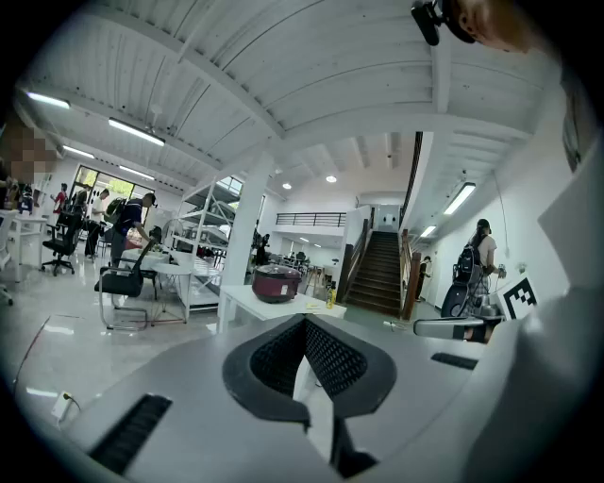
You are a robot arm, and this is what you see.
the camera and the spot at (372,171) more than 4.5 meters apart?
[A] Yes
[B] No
[A] Yes
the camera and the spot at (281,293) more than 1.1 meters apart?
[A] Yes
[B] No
[B] No
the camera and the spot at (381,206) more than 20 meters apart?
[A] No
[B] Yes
[A] No
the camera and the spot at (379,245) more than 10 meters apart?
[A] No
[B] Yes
[A] No
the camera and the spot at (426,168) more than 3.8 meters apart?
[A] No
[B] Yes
[A] No
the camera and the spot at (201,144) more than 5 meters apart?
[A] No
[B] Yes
[A] No
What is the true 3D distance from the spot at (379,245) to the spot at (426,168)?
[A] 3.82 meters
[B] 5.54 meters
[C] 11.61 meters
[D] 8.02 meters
[A] 3.82 meters
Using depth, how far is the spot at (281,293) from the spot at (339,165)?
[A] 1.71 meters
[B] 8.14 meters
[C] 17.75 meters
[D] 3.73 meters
[B] 8.14 meters
